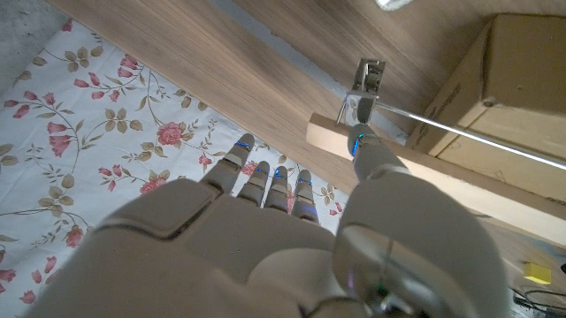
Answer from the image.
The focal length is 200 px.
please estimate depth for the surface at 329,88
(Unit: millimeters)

237 millimeters.

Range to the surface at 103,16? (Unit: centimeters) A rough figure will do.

32 centimeters.

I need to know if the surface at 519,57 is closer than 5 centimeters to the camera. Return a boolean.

False

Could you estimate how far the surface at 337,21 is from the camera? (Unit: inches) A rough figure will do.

7 inches.

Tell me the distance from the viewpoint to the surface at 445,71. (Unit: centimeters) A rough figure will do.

17 centimeters.

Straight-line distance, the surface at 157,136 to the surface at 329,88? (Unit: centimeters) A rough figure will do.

37 centimeters.

